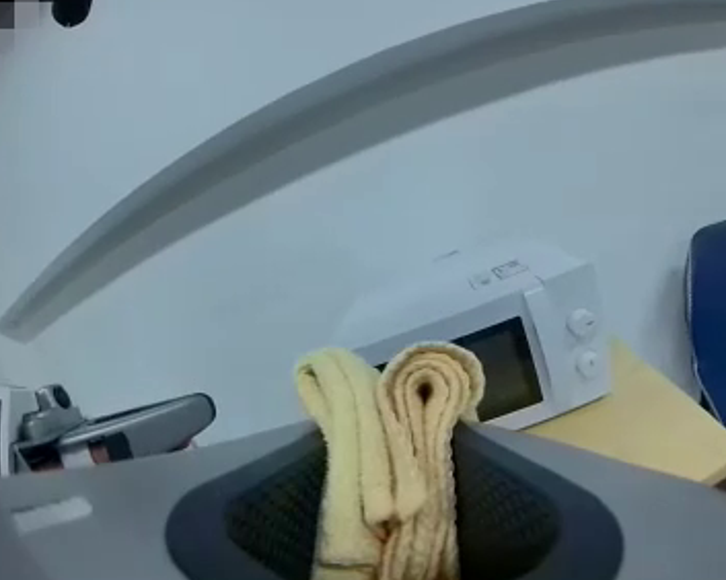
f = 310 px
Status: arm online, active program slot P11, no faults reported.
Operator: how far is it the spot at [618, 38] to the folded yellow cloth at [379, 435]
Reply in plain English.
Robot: Looks like 116.7 centimetres.
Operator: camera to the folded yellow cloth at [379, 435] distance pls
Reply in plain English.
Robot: Its depth is about 8.7 centimetres.
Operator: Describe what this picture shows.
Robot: A tilted close view shows rolled or folded pale yellow fabric at a dark gripper, with a white microwave on a yellowish surface, a pale wall and a curved grey bar behind it.
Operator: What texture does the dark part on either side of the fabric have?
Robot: It has a fine, bumpy grid-like texture.
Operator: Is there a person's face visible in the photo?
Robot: No, there is no face visible in the photo.
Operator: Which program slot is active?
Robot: Slot P11.
